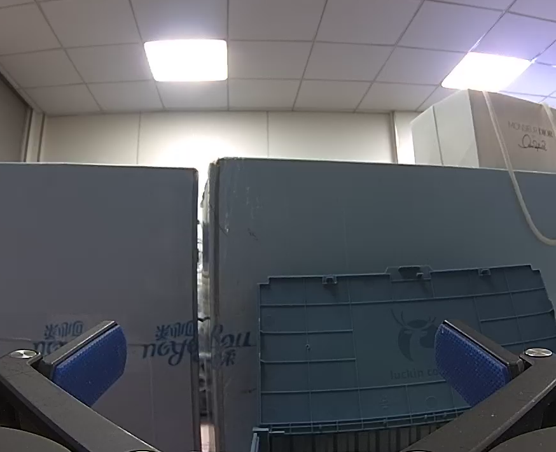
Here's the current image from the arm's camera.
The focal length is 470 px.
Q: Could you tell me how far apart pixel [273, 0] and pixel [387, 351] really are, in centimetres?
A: approx. 276.7 cm
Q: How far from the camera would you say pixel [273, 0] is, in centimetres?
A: approx. 264.6 cm
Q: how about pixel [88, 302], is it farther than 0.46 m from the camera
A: nope
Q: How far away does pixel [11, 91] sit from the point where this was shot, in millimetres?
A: approx. 3517 mm
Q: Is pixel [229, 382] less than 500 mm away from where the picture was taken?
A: yep
